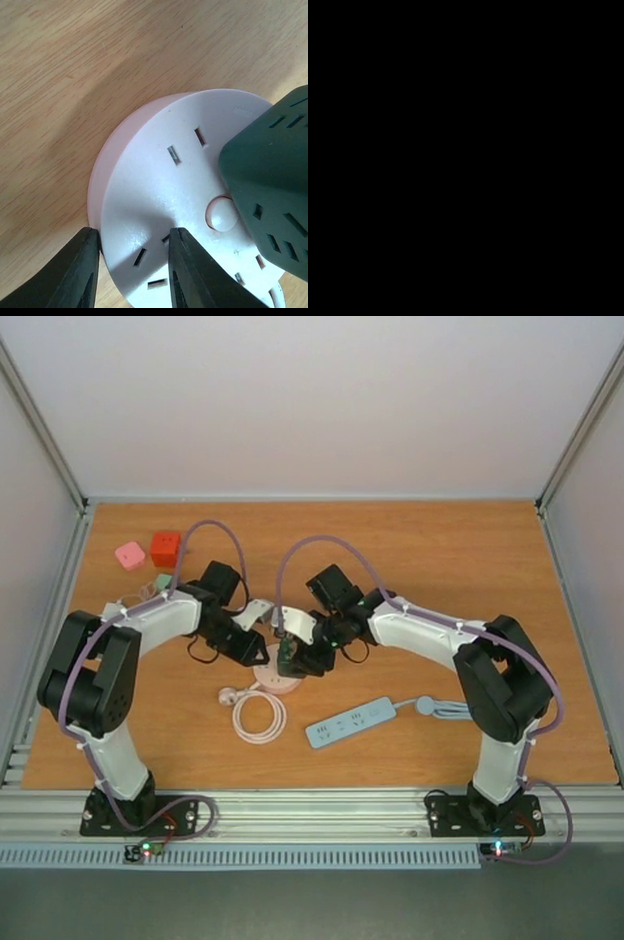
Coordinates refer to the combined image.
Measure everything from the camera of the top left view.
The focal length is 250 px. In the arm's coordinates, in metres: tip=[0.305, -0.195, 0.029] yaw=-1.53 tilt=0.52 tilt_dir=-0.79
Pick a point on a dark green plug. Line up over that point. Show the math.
Dark green plug: pixel (288, 193)
Where the gripper would land: (133, 241)
Error right in the picture ≈ 0.028 m
Error up in the picture ≈ 0.026 m
Picture right, in the arm's axes = (cos(yaw), sin(yaw)) = (cos(-1.53), sin(-1.53)) = (0.041, -0.999)
Picture up, in the arm's axes = (-sin(yaw), cos(yaw)) = (0.999, 0.041)
Move = error right · picture right + error up · picture up = 0.028 · (0.041, -0.999) + 0.026 · (0.999, 0.041) = (0.027, -0.027) m
Goal = tip + move = (0.305, -0.195) + (0.027, -0.027) = (0.332, -0.222) m
Length of the move = √(0.027² + (-0.027)²) = 0.038 m
Lined up to begin with (within 0.02 m)? 0.038 ≥ 0.02, so no
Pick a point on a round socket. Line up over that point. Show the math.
Round socket: pixel (166, 186)
Where the gripper would land: (133, 241)
Error right in the picture ≈ 0.010 m
Error up in the picture ≈ 0.022 m
Picture right, in the arm's axes = (cos(yaw), sin(yaw)) = (cos(-1.53), sin(-1.53)) = (0.041, -0.999)
Picture up, in the arm's axes = (-sin(yaw), cos(yaw)) = (0.999, 0.041)
Move = error right · picture right + error up · picture up = 0.010 · (0.041, -0.999) + 0.022 · (0.999, 0.041) = (0.022, -0.009) m
Goal = tip + move = (0.305, -0.195) + (0.022, -0.009) = (0.327, -0.204) m
Length of the move = √(0.022² + (-0.009)²) = 0.024 m
Lined up to begin with (within 0.02 m)? 0.024 ≥ 0.02, so no
